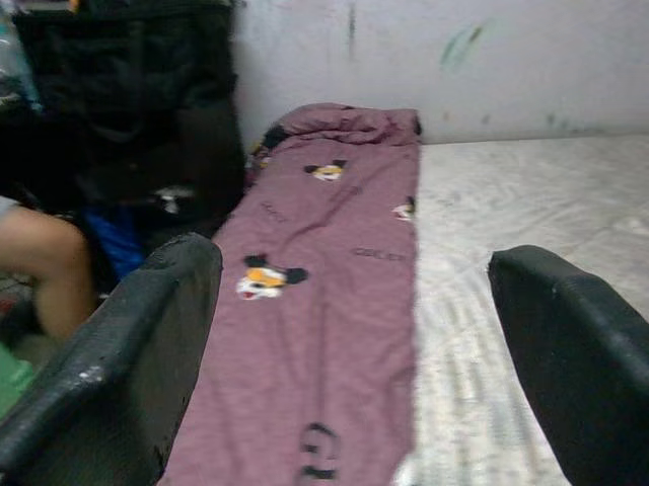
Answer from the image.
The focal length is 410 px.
distance from camera to the surface at (337, 362)? Tell me briefly. Answer: The depth of the surface at (337, 362) is 559 mm.
How much extra distance from the camera does the surface at (453, 217) have compared with the surface at (463, 365)? Answer in a sentence. Answer: Compared with the surface at (463, 365), the surface at (453, 217) is farther from the lens by 343 mm.
is the camera less than 1000 mm away from the surface at (439, 399) Answer: Yes.
